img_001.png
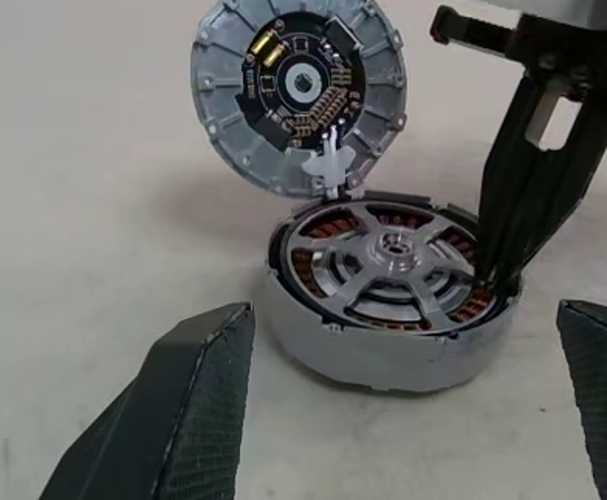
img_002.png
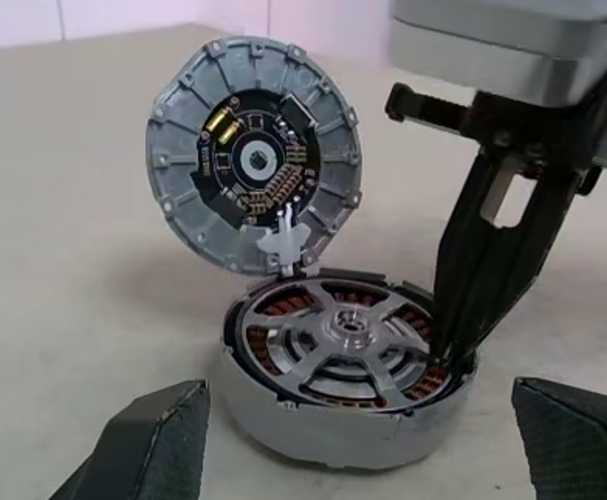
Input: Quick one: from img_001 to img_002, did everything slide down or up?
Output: down
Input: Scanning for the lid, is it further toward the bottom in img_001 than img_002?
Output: no
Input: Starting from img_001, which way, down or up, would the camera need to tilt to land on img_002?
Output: up
